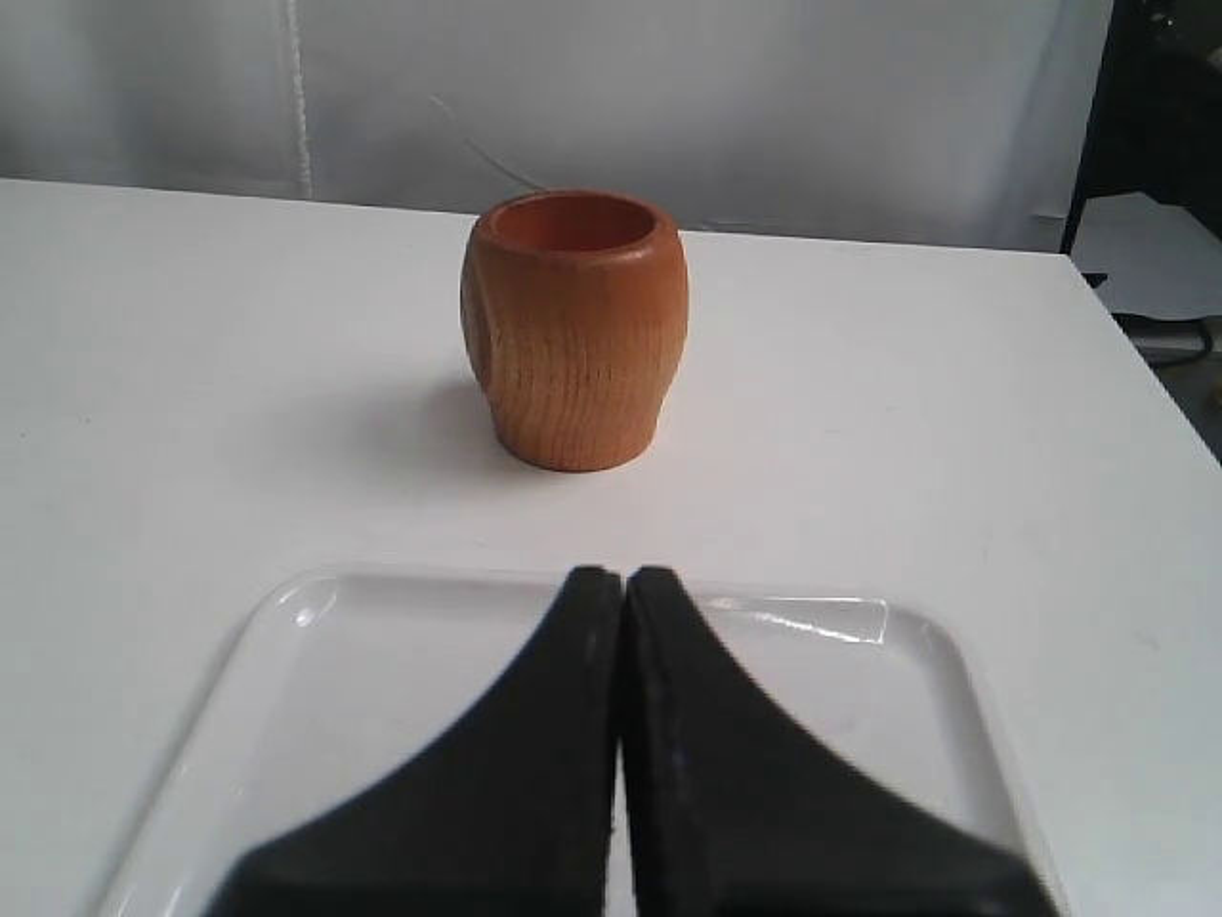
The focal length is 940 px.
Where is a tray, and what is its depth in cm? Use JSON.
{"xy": [841, 667], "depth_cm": 34.9}
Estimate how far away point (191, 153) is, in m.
0.766
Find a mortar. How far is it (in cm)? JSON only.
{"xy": [575, 329], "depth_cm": 39.0}
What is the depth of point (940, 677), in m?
0.344
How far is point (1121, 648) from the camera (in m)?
0.365
